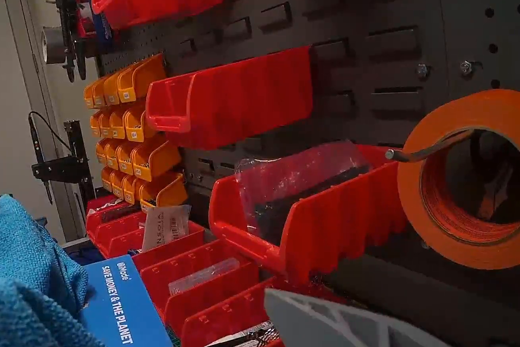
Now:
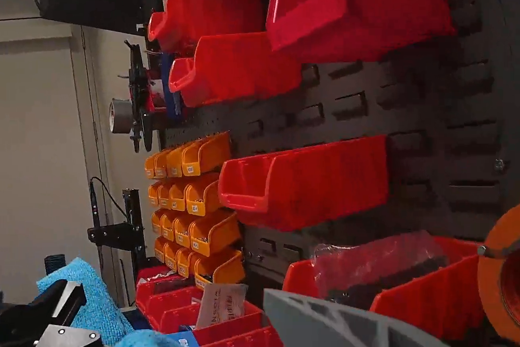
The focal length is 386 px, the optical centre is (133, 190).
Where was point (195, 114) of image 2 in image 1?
[129, 37]
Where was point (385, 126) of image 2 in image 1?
[309, 37]
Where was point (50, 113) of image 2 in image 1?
out of view
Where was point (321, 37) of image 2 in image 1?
out of view
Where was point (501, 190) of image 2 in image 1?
[423, 96]
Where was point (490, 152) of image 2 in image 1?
[411, 58]
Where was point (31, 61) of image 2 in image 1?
out of view
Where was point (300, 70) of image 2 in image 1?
out of view
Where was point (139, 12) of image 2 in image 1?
out of view
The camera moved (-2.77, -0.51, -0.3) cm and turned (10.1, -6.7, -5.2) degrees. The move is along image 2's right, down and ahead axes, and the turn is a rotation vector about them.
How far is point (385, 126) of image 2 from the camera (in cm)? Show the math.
Same point in image 1: (309, 37)
Lens distortion: too large to triangulate
Depth: about 38.7 cm
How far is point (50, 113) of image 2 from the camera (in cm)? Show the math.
Same point in image 1: out of view, so can't triangulate
Depth: about 262.5 cm
